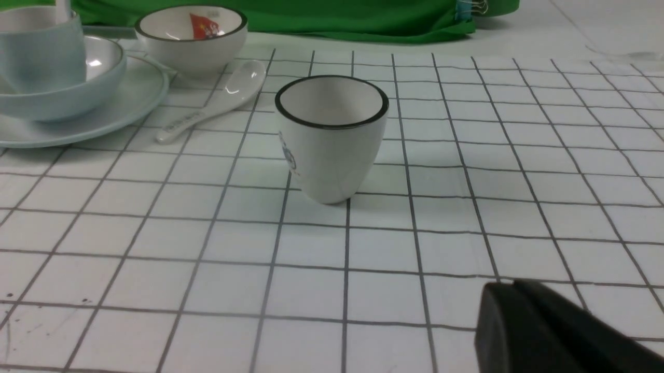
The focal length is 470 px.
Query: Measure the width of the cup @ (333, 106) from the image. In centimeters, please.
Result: 6.9 centimeters
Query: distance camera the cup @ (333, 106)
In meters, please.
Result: 0.349 meters
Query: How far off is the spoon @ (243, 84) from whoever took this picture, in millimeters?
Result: 463 millimeters
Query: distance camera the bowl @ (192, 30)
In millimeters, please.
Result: 525 millimeters
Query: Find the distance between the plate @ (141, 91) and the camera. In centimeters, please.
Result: 44.6 centimeters
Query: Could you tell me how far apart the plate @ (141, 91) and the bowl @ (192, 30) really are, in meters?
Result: 0.118 meters
